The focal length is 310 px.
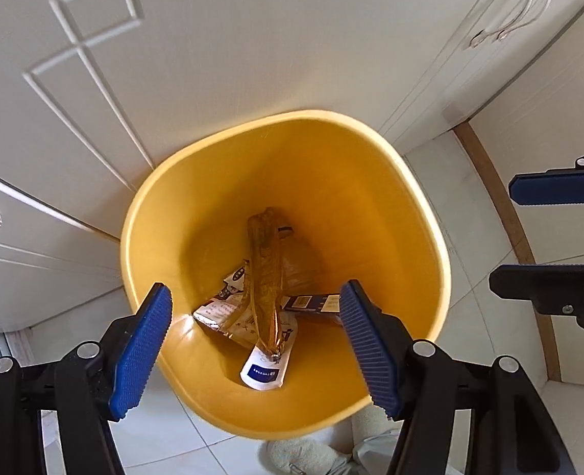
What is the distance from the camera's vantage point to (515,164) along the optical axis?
67.3 cm

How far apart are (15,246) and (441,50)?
0.403 meters

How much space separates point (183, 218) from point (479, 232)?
807 millimetres

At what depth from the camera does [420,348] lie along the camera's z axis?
79mm

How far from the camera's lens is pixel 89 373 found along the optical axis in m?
0.062

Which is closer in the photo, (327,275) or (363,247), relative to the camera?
(363,247)

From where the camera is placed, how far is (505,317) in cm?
75.8

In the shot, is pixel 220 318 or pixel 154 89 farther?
pixel 220 318

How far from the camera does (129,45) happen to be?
9.3 centimetres

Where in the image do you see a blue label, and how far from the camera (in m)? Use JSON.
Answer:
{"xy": [264, 373], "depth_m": 0.275}

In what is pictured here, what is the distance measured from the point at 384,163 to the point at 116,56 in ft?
0.647

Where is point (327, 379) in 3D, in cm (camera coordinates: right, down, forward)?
(3.3, 12.0, 24.5)

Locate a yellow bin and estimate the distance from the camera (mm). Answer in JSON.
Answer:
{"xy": [421, 229], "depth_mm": 229}

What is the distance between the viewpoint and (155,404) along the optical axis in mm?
588

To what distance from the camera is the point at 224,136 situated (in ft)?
0.649

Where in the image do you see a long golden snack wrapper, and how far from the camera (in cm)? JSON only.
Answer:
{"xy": [266, 280], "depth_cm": 35.2}

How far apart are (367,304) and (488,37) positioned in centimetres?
30.6

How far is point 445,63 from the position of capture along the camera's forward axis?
252mm

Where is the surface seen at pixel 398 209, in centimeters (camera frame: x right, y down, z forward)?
(8.7, -2.1, 24.4)

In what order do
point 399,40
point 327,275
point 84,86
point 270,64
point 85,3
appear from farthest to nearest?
point 327,275 > point 399,40 > point 270,64 > point 84,86 > point 85,3
